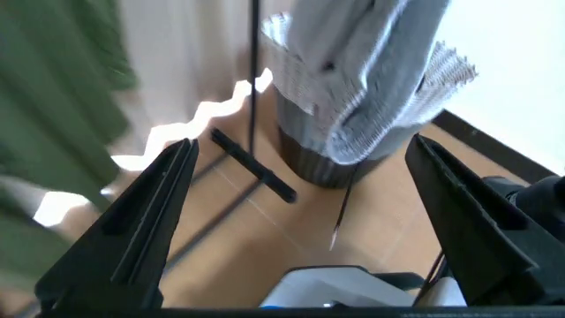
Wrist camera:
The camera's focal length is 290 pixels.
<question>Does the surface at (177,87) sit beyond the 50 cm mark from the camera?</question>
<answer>yes</answer>
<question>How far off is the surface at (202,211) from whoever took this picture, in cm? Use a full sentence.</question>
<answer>The surface at (202,211) appears at a camera distance of 80 cm.</answer>
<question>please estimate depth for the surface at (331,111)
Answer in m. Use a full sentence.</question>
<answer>The camera is separated from the surface at (331,111) by 0.53 m.</answer>
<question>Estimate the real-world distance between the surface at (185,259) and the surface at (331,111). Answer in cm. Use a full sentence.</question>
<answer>The real-world distance between the surface at (185,259) and the surface at (331,111) is approximately 53 cm.</answer>
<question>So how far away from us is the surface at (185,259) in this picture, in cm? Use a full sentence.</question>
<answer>The surface at (185,259) lies at roughly 74 cm from the camera.</answer>
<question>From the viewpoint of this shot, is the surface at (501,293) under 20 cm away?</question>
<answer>yes</answer>
